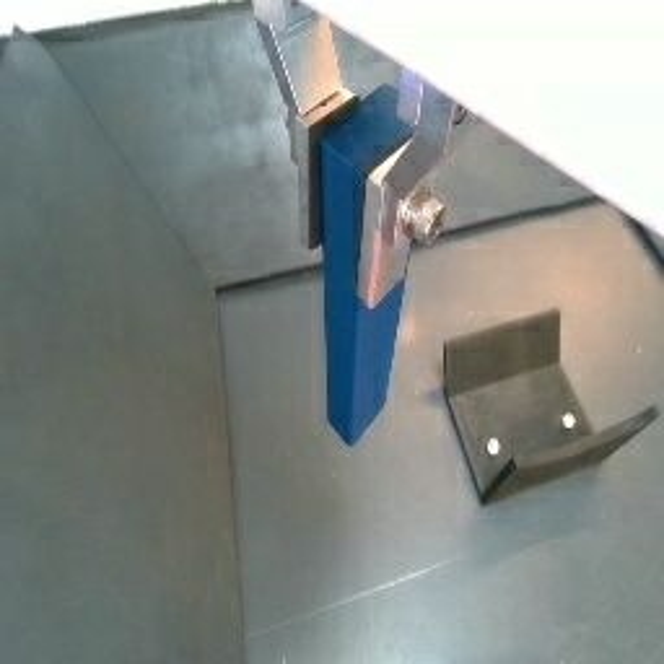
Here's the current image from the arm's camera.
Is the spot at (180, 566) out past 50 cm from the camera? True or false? false
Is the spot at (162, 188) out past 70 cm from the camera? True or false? false
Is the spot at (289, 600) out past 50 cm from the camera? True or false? false
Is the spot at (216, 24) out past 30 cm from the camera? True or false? true
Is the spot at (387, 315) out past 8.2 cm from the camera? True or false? true
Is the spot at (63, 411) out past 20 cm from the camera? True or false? true
